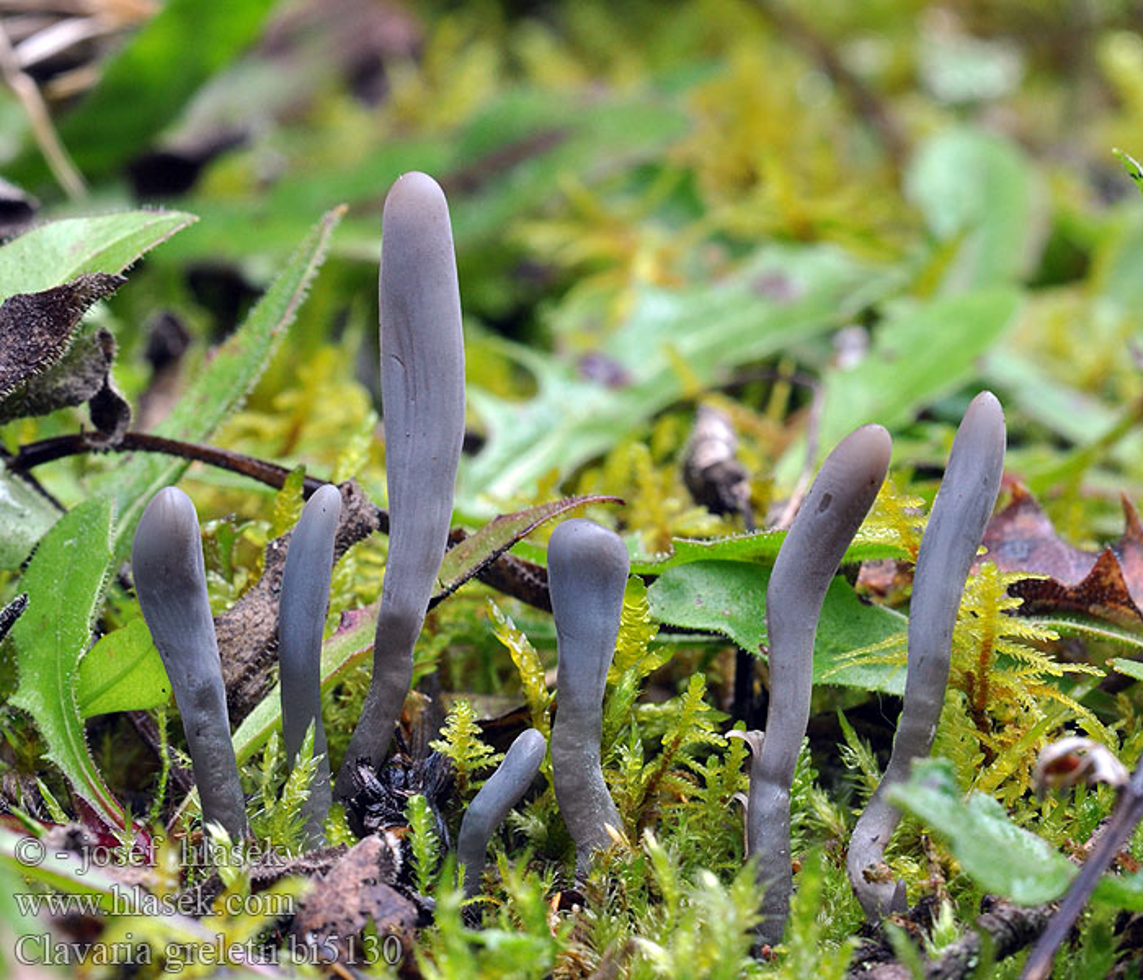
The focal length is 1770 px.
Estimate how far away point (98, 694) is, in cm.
13.9
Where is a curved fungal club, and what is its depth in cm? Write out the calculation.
Pixel: (413, 443)
Edges: (345, 796), (428, 178)
Size in the image = √((428 - 345)² + (796 - 178)²) = 624 px
True size ≈ 4.5 cm
Distance from the camera = focal length · true size / size in the image = 1770 · 4.5 / 624 = 12.8 cm
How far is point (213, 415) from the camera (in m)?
0.167
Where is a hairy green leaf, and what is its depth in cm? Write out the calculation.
Pixel: (364, 618)
Edges: (234, 739), (609, 497)
Size in the image = √((609 - 234)² + (739 - 497)²) = 446 px
True size ≈ 3.6 cm
Distance from the camera = focal length · true size / size in the image = 1770 · 3.6 / 446 = 14.3 cm
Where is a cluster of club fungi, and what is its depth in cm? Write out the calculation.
Pixel: (570, 592)
Edges: (133, 552), (949, 657)
Size in the image = √((949 - 133)² + (657 - 552)²) = 823 px
True size ≈ 5.9 cm
Distance from the camera = focal length · true size / size in the image = 1770 · 5.9 / 823 = 12.7 cm
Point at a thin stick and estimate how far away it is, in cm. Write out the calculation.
Pixel: (159, 446)
Edges: (22, 446), (325, 482)
Size in the image = √((325 - 22)² + (482 - 446)²) = 305 px
True size ≈ 2.8 cm
Distance from the camera = focal length · true size / size in the image = 1770 · 2.8 / 305 = 16.2 cm
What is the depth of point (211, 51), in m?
0.238
